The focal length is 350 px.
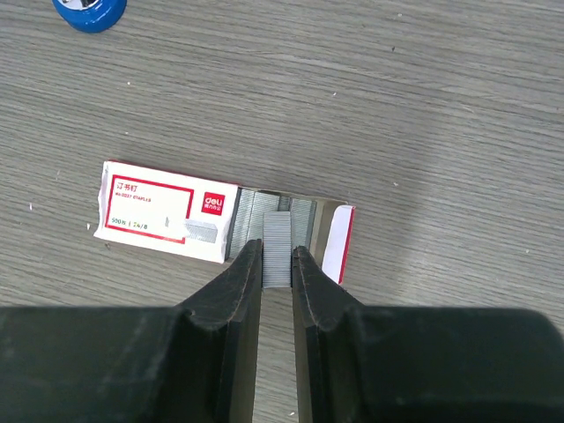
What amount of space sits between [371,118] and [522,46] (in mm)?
78

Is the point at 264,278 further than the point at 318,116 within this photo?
No

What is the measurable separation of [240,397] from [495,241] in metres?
0.147

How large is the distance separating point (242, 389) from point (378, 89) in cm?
14.6

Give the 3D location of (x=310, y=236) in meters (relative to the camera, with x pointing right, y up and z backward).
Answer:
(0.013, -0.012, -0.160)

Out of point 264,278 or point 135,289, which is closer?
point 264,278

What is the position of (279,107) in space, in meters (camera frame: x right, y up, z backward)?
(-0.002, 0.052, -0.172)

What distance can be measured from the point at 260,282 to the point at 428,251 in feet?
0.303

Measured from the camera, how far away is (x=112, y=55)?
0.179 metres

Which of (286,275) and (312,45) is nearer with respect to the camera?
(286,275)

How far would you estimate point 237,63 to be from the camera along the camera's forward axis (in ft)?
0.570

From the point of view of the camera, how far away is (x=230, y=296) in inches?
3.49

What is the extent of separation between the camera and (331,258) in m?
0.160

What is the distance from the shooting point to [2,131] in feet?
0.608

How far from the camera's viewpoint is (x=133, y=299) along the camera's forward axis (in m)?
0.181

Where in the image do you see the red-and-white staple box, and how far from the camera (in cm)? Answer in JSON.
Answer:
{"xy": [168, 212], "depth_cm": 16.6}

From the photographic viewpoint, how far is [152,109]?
0.584ft

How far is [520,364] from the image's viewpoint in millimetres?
31
